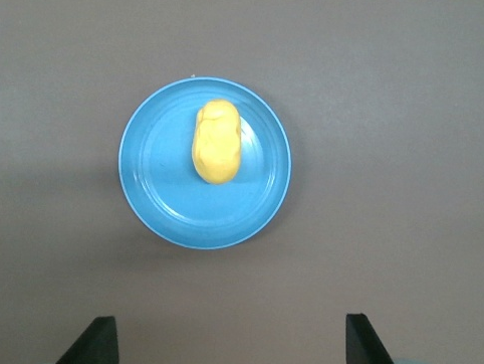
camera to the potato located at (216, 142) distance pls
Answer in inches. Number only.

16.4

distance camera the plate located at (159, 190)
Answer in inches. Number only.

18.4

How far away from the viewer does the spot at (364, 328) sit, in inches? Number only.

5.2

What's the camera's distance to the spot at (383, 169), in inches? Number only.

18.2

Find the depth of the spot at (131, 313). Answer in inches. Number only.

19.5

which is deeper the spot at (371, 344) or the spot at (137, 237)

spot at (137, 237)

Determine whether the spot at (261, 75) is positioned at a distance of less than 31 inches from the camera. (yes/no)

Yes

Where along the depth axis is the spot at (285, 212), counting from the camera, in inches? Number only.

18.6

